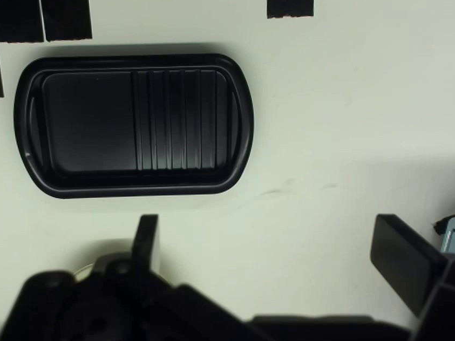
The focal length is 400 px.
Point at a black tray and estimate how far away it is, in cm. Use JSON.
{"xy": [135, 123], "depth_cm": 44.2}
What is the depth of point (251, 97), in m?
0.424
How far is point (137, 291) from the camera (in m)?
0.105
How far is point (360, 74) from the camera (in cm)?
43.6
